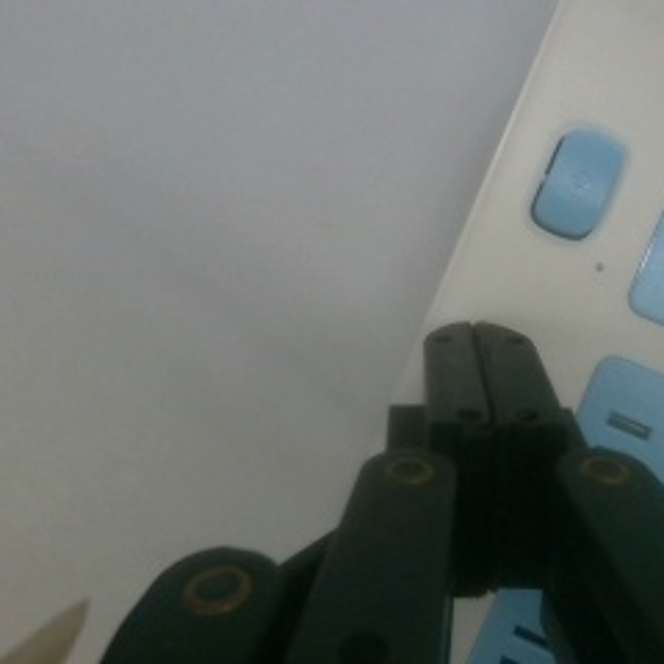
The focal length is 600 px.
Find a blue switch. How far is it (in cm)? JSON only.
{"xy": [579, 181], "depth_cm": 10.6}
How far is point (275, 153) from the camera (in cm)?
14.3
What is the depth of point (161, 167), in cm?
14.5
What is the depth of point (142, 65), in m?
0.145
